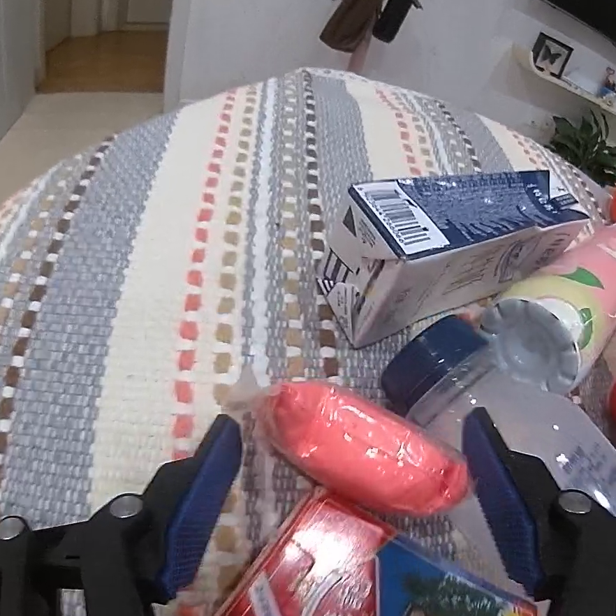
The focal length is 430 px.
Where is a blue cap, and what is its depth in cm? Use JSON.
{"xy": [434, 361], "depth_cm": 12.8}
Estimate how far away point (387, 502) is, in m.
0.105
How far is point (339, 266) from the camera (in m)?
0.153
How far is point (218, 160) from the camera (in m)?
0.201
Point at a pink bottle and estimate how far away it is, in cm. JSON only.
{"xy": [572, 297], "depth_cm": 14.8}
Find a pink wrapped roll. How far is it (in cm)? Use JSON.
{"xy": [366, 444], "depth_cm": 10.4}
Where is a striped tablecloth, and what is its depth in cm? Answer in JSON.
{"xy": [90, 283], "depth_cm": 14.0}
